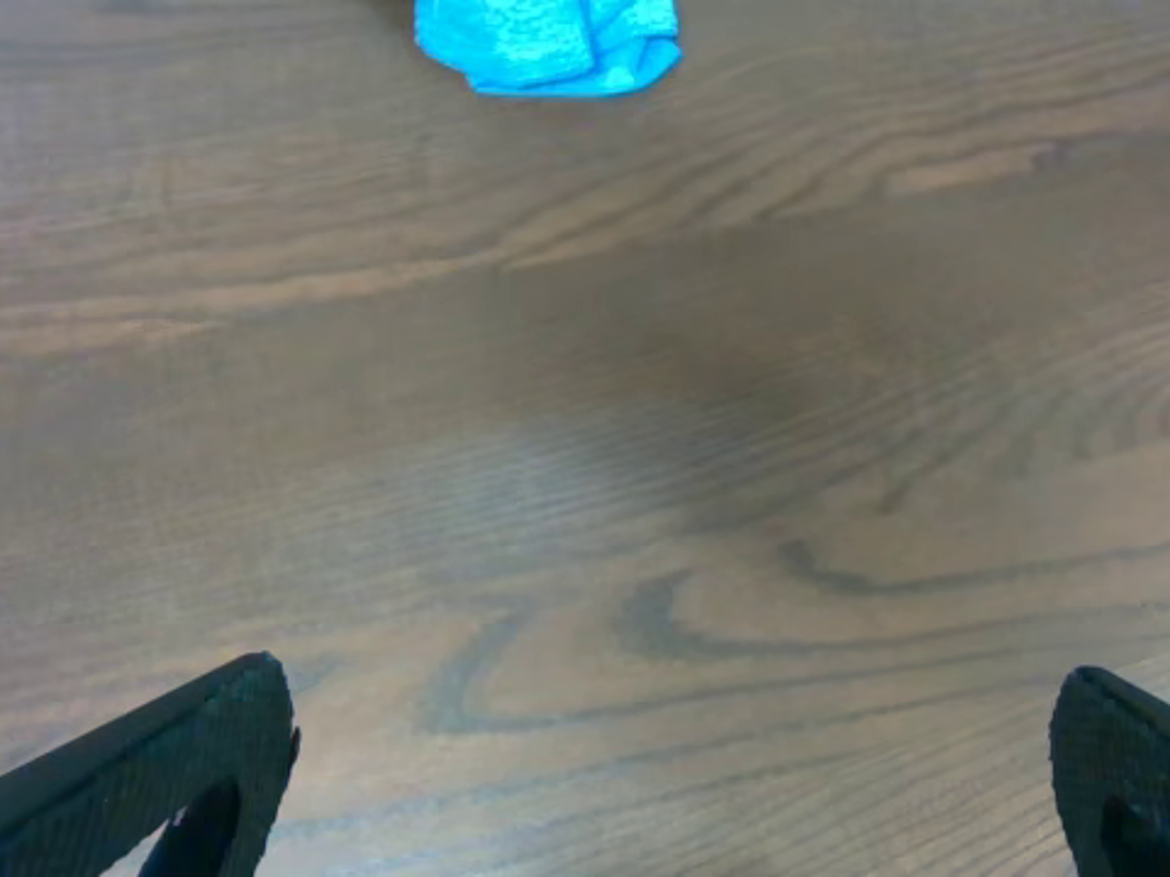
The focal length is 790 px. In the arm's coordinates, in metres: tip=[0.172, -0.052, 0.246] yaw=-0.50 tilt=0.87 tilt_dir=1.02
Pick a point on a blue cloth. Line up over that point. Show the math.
Blue cloth: pixel (535, 47)
Where the gripper would land: (631, 779)
Gap right in the image ≈ -0.064 m
Gap up in the image ≈ 0.378 m
Image right, in the arm's axes = (cos(yaw), sin(yaw)) = (cos(-0.50), sin(-0.50)) = (0.878, -0.479)
Image up, in the arm's axes = (-sin(yaw), cos(yaw)) = (0.479, 0.878)
Move = gap right × image right + gap up × image up = -0.064 × (0.878, -0.479) + 0.378 × (0.479, 0.878) = (0.125, 0.363) m
Target = tip + move = (0.172, -0.052) + (0.125, 0.363) = (0.297, 0.311) m
Distance to move = √(0.125² + 0.363²) = 0.384 m
Lined up before the move (within 0.02 m)? 0.384 ≥ 0.02, so no
